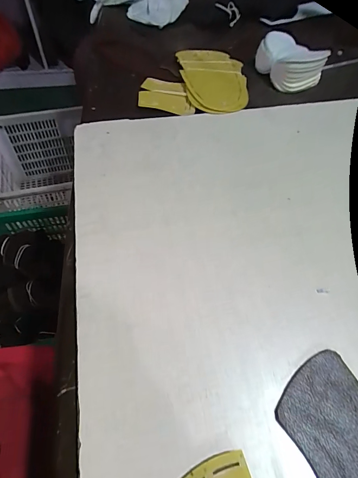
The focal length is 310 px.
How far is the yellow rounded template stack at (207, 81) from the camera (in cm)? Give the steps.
Edge pixels: (182, 79), (246, 79)
True size ~ 10.1 cm
Size in pixels = 246 - 182 = 64 px
Depth = focal length * true size / size in pixels = 310 * 10.1 / 64 = 48.9 cm
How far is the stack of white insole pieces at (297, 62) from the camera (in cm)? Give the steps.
Edge pixels: (256, 51), (321, 77)
True size ~ 11.4 cm
Size in pixels = sqrt((321 - 256)**2 + (77 - 51)**2) = 70 px
Depth = focal length * true size / size in pixels = 310 * 11.4 / 70 = 50.5 cm
